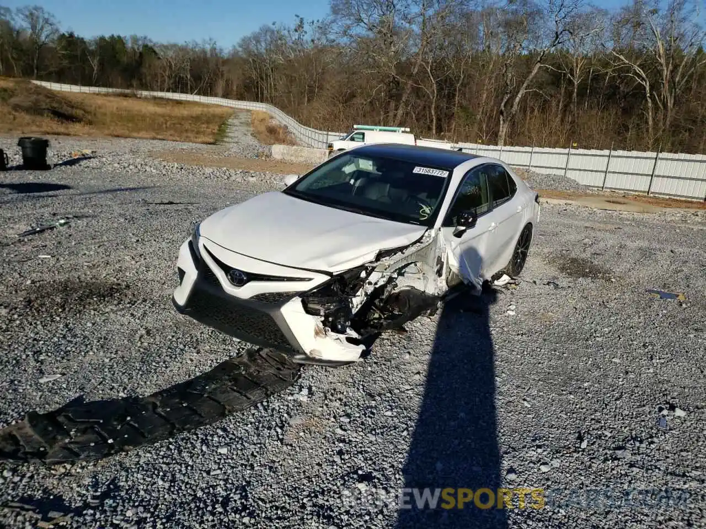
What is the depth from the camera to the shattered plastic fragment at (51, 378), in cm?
357.8
